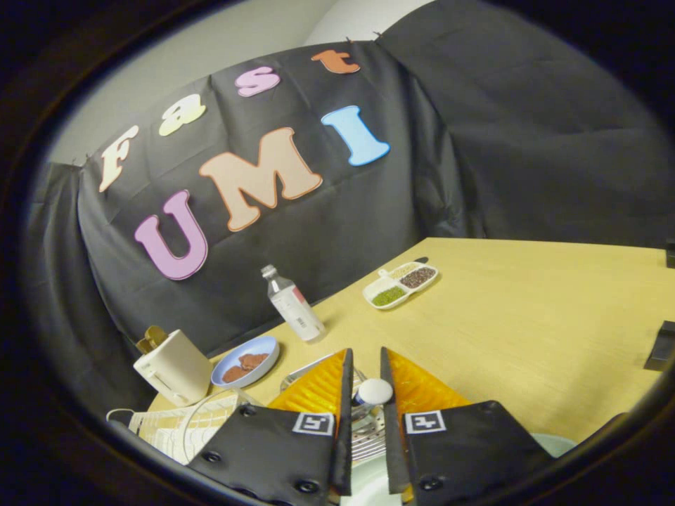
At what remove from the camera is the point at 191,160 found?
66.7cm

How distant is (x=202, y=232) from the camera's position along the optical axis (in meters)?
0.698

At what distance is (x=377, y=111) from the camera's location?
29.45 inches

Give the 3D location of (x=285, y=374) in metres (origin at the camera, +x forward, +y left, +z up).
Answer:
(0.359, 0.105, -0.252)

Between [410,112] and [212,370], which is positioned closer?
[212,370]

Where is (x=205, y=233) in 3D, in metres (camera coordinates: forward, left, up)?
(0.700, 0.458, 0.079)

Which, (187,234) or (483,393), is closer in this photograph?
(483,393)

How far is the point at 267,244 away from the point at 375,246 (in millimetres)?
364

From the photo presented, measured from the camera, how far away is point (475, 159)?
744 mm

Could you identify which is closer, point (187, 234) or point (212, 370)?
point (212, 370)

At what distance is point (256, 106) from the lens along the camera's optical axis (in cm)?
68.8

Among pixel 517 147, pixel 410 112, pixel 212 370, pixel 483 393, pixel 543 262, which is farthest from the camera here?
pixel 410 112

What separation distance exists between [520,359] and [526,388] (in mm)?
47

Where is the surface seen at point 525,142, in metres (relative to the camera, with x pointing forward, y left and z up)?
(0.522, -0.649, 0.481)

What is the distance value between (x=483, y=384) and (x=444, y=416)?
7.00 inches

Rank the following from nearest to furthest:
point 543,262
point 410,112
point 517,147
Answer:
point 543,262
point 517,147
point 410,112

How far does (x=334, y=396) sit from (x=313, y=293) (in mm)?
694

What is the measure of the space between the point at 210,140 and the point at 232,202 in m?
0.322

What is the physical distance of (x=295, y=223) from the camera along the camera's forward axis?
747mm

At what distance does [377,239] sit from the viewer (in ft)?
2.531

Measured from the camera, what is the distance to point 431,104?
75.0cm

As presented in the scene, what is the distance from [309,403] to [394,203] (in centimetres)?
76.3

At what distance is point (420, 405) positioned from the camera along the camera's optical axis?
0.078 m
